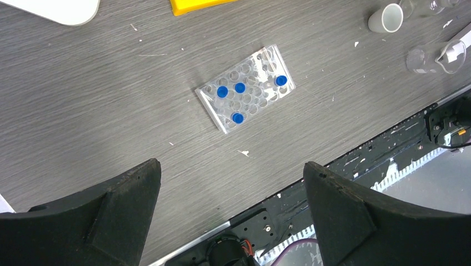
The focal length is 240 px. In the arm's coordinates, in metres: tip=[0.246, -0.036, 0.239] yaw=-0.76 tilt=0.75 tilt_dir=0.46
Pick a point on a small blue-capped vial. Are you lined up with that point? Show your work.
Small blue-capped vial: at (237, 117)
Going straight down, the gripper lands at: (188, 120)
Error right in the picture ~ 0.051 m
Error up in the picture ~ 0.011 m
Picture right, in the arm's axes = (cos(yaw), sin(yaw)) = (cos(-0.76), sin(-0.76)) = (0.725, -0.689)
Picture up, in the arm's axes = (-sin(yaw), cos(yaw)) = (0.689, 0.725)
Move = error right * picture right + error up * picture up = 0.051 * (0.725, -0.689) + 0.011 * (0.689, 0.725) = (0.045, -0.027) m
New position = tip + move = (0.246, -0.036) + (0.045, -0.027) = (0.291, -0.063) m
Length of the move = sqrt(0.045**2 + (-0.027)**2) = 0.052 m
Lined up (within 0.02 m)? 0.052 >= 0.02, so no
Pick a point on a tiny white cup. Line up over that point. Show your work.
Tiny white cup: at (385, 21)
Going straight down, the gripper lands at: (188, 120)
Error right in the picture ~ 0.332 m
Error up in the picture ~ 0.160 m
Picture right, in the arm's axes = (cos(yaw), sin(yaw)) = (cos(-0.76), sin(-0.76)) = (0.725, -0.689)
Picture up, in the arm's axes = (-sin(yaw), cos(yaw)) = (0.689, 0.725)
Move = error right * picture right + error up * picture up = 0.332 * (0.725, -0.689) + 0.160 * (0.689, 0.725) = (0.351, -0.113) m
New position = tip + move = (0.246, -0.036) + (0.351, -0.113) = (0.597, -0.149) m
Length of the move = sqrt(0.351**2 + (-0.113)**2) = 0.369 m
Lined up before moving (within 0.02 m)? 0.369 >= 0.02, so no
